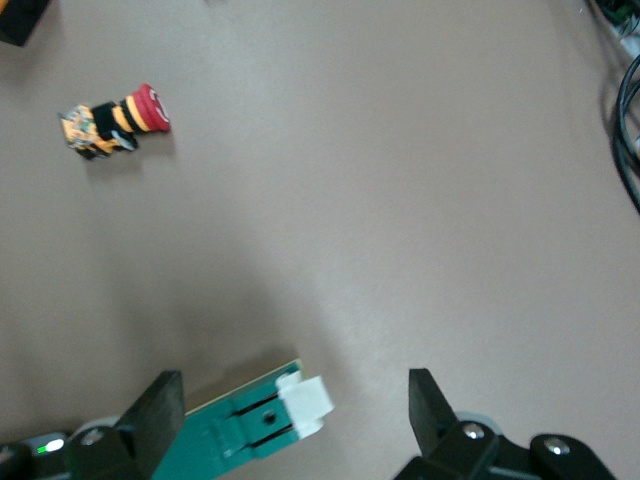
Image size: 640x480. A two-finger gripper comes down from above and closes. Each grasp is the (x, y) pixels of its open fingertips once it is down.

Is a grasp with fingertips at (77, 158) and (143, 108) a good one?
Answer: No

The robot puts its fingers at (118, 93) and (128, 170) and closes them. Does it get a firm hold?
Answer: Yes

